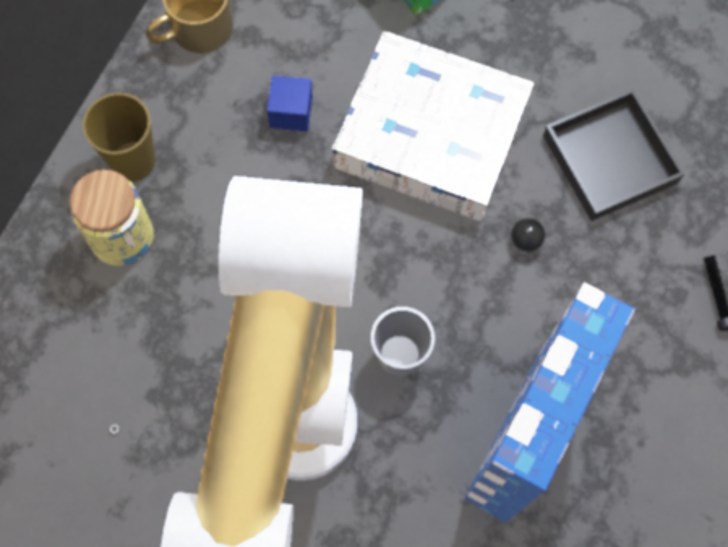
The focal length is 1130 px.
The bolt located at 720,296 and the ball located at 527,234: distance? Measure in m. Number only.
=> 0.25
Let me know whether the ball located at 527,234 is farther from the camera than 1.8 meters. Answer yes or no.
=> no
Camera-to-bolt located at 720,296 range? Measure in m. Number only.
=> 1.40
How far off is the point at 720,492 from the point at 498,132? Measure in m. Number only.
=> 0.51
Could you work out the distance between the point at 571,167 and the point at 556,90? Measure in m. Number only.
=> 0.13
